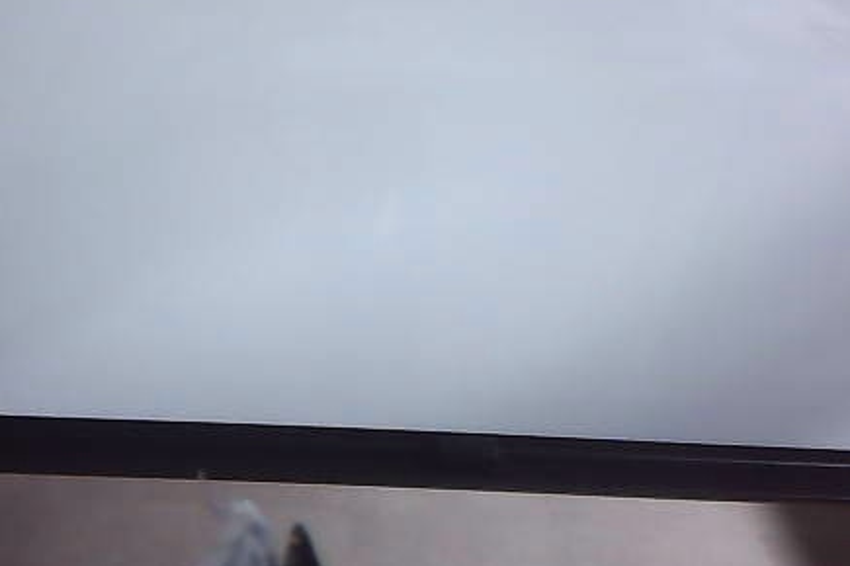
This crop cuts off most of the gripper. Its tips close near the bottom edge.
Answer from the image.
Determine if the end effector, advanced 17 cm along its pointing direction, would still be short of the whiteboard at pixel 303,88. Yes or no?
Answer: Yes
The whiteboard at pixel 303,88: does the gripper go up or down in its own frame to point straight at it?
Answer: Down
